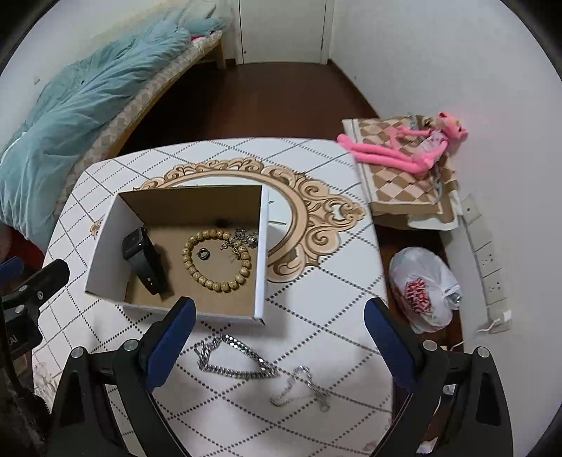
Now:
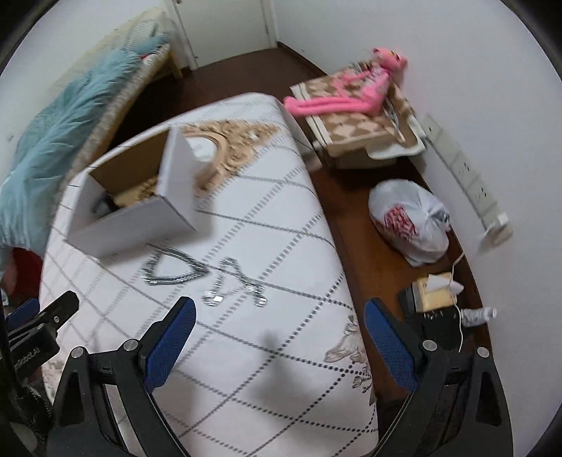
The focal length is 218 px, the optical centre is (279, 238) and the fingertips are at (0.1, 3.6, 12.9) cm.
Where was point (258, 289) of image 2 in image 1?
[325, 397]
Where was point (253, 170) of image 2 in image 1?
[336, 265]
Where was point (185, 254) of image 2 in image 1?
[253, 351]
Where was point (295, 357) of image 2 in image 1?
[342, 447]
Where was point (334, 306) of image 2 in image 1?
[382, 413]
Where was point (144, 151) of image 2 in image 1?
[211, 198]
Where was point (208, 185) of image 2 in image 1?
[283, 269]
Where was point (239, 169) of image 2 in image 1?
[320, 259]
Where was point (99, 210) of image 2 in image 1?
[133, 260]
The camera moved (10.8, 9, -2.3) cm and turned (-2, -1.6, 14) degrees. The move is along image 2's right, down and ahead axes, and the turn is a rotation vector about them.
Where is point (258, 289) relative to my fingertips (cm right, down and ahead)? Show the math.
In image 1: (325, 397)
Lens distortion: too large to triangulate
Depth ≈ 19.7 cm
Right of the camera = (x - centre x) * depth / focal length = (258 - 279) * 19.7 / 218 = -1.9 cm
Down from the camera = (y - centre y) * depth / focal length = (289 - 238) * 19.7 / 218 = 4.6 cm
From the fingertips = (right, down, depth) - fingertips = (-1.9, 4.6, 19.7) - (0.1, 3.6, 12.9) = (-2.0, 1.0, 6.8) cm
Between the fingers? no
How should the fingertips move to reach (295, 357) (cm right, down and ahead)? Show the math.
In image 1: (342, 447)
Lens distortion: too large to triangulate
Depth ≈ 16.7 cm
Right of the camera ≈ 1.3 cm
Down from the camera ≈ 10.2 cm
From the fingertips = (right, down, depth) - fingertips = (1.3, 10.2, 16.7) - (0.1, 3.6, 12.9) = (1.2, 6.6, 3.8) cm
Between the fingers? no
